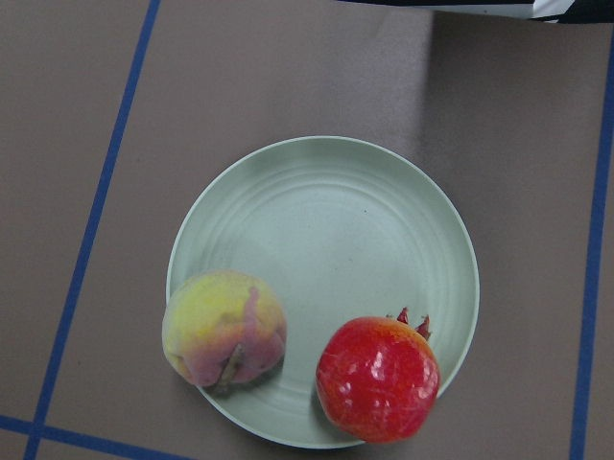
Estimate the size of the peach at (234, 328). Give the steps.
Physical size ≈ 8.0 cm
Opposite edges: (162, 328), (286, 328)
Size in pixels = 286 − 162 = 124 px
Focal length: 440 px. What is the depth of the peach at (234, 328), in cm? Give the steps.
Distance from the camera = focal length × physical size ÷ size in pixels = 440 × 8.0 ÷ 124 = 28.4 cm
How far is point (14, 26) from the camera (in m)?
0.420
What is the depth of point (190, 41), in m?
0.400
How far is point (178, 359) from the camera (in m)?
0.281
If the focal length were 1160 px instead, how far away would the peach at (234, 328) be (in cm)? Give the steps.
Distance from the camera = focal length × physical size ÷ size in pixels = 1160 × 8.0 ÷ 124 = 74.8 cm
